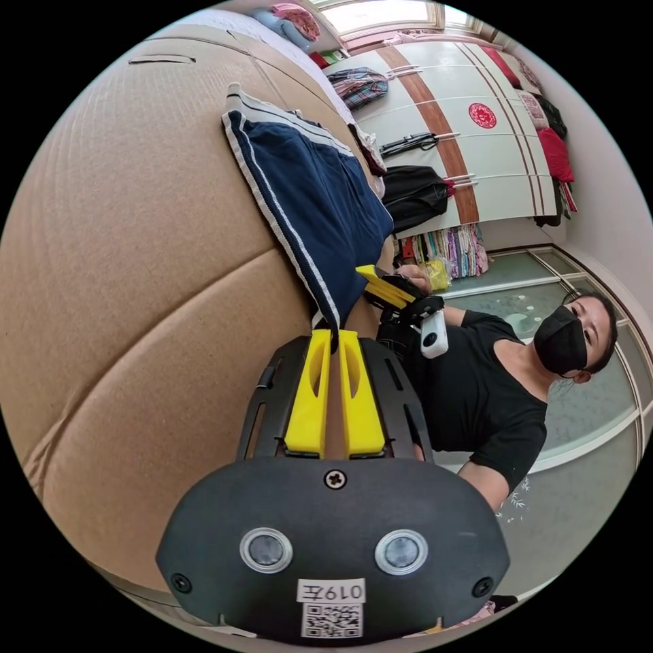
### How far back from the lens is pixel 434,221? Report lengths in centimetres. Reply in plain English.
About 195.0 cm from the camera.

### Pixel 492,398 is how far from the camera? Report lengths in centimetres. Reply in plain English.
Approximately 33.7 cm.

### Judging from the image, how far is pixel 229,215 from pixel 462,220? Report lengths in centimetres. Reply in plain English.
My estimate is 274.0 cm.

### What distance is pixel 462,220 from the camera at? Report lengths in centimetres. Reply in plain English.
I'd estimate 180.6 cm.

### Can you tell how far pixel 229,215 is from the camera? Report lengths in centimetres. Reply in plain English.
Somewhere near 14.7 cm.

